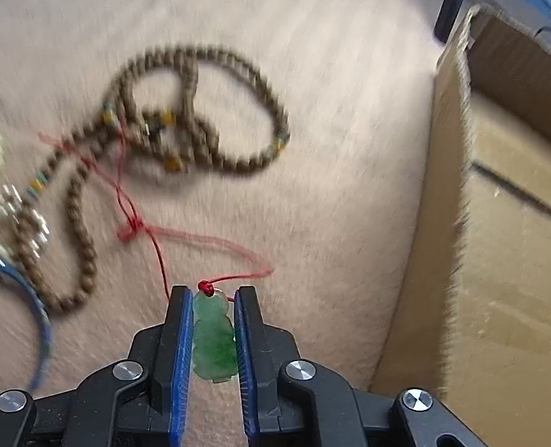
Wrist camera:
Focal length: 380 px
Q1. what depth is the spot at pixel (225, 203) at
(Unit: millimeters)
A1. Somewhere near 175 millimeters.

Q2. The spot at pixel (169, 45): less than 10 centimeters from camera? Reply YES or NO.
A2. NO

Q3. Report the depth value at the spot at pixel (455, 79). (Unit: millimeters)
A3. The camera is 167 millimeters from the spot at pixel (455, 79).

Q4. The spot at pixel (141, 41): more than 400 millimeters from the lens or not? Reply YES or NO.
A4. NO

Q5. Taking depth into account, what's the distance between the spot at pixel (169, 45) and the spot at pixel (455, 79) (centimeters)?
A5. roughly 17 centimeters

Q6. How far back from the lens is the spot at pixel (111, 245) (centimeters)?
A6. It's about 16 centimeters away.

